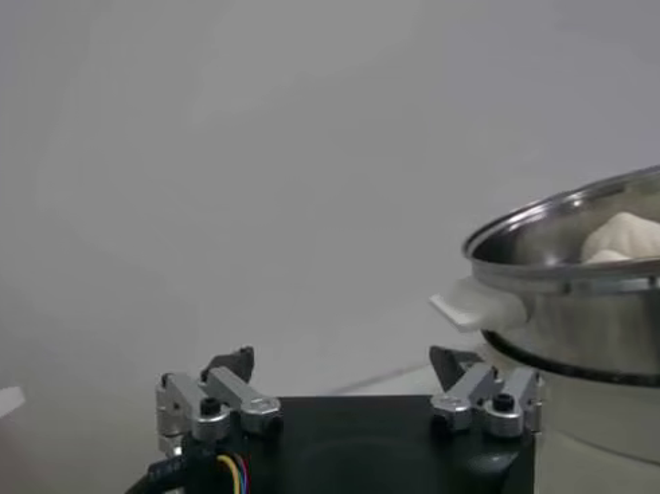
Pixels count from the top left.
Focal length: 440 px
Query: Of the spot at [516, 277] and the spot at [248, 100], which is a longer way from the camera?
Result: the spot at [248, 100]
Query: Estimate how far from the lens the spot at [354, 326] is.
Result: ~675 mm
Query: How far into the scene is the spot at [602, 130], counting from the camera?
Result: ~647 mm
Query: I'd like the distance from the camera to the spot at [339, 359].
Result: ~682 mm
Query: what depth is the spot at [159, 184] at
Result: ~627 mm
Query: Estimate the real-world distance between the spot at [248, 100] and the spot at [339, 359].
Result: ~405 mm
Query: Let me know the depth of the spot at [276, 35].
Result: ~607 mm
